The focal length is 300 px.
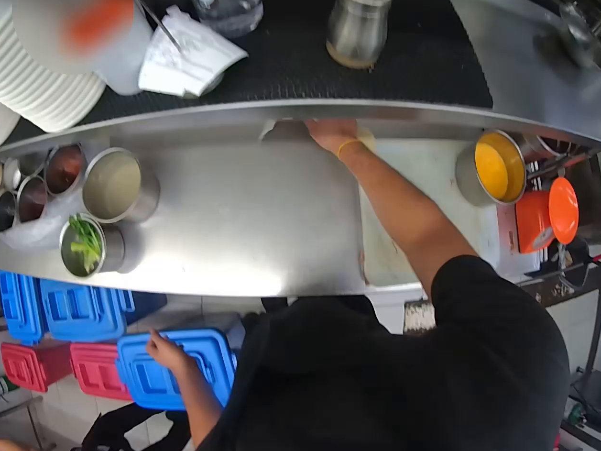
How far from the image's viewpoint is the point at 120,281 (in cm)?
64.7

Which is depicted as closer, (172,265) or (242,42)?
(242,42)

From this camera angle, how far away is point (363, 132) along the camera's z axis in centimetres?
64.8

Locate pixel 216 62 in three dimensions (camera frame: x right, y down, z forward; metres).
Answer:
(-0.071, -0.146, 0.226)

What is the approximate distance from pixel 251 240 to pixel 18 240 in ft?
2.305

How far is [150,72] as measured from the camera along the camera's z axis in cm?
23.1

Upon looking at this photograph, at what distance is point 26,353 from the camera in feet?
3.164

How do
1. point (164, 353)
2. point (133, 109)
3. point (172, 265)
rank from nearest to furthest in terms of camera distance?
point (133, 109)
point (164, 353)
point (172, 265)

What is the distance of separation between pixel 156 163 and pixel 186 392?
56.4 cm

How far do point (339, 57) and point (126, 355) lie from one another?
113.1cm

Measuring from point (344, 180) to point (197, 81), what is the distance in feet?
1.638

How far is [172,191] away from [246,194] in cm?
19.3

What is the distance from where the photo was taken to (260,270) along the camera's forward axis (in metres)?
0.670

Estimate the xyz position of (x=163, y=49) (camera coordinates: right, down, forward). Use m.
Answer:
(-0.126, -0.171, 0.224)

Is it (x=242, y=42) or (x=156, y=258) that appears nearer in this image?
(x=242, y=42)

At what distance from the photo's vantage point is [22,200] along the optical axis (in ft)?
1.821

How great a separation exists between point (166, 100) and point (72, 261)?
1.928 ft

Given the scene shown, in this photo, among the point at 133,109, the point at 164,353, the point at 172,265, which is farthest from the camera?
the point at 172,265

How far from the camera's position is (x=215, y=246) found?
67.8 centimetres

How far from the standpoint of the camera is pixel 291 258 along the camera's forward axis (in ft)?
2.197

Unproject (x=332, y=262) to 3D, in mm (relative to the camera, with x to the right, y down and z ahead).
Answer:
(74, 84, 672)

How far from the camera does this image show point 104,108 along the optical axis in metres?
0.266
